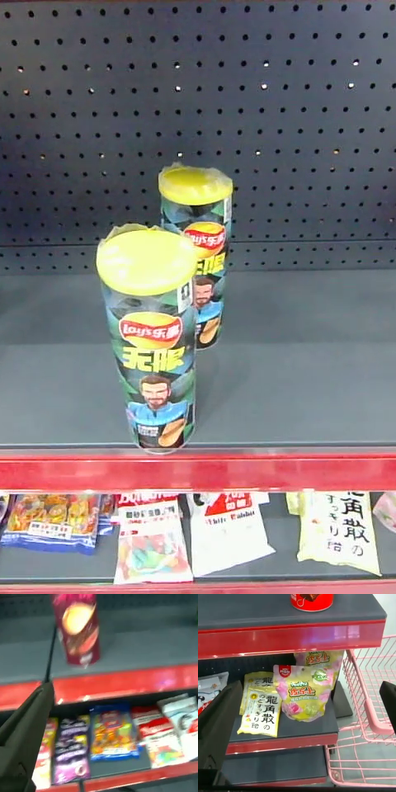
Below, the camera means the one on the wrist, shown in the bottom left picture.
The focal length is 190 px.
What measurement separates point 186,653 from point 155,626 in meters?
0.13

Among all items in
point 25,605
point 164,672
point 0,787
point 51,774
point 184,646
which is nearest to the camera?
point 0,787

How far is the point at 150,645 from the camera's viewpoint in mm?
364

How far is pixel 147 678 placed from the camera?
0.31m

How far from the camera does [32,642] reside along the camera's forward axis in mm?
405

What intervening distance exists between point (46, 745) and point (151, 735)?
0.35 m

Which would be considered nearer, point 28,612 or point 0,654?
point 0,654

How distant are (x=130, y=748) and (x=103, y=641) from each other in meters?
0.37

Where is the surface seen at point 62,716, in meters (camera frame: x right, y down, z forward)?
(-0.141, 0.096, 0.755)

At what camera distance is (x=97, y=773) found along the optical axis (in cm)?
57.3

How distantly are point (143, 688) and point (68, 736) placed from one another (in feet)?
1.43

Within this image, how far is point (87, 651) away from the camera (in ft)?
0.99

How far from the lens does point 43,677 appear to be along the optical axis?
1.004 feet

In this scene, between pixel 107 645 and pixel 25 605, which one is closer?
pixel 107 645

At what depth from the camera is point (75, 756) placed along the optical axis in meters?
0.61

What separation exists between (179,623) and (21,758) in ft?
1.51

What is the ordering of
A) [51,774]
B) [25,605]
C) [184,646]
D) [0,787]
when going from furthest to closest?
1. [51,774]
2. [25,605]
3. [184,646]
4. [0,787]

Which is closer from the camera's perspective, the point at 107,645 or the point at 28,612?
the point at 107,645

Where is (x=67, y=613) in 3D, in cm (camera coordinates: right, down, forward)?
(-4.3, -11.0, 26.4)

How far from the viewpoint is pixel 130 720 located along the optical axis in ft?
2.24

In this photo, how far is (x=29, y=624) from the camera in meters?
0.48

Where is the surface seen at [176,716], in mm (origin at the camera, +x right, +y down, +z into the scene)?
(288, 89, 668)

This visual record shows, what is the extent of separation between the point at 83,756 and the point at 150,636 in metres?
0.42
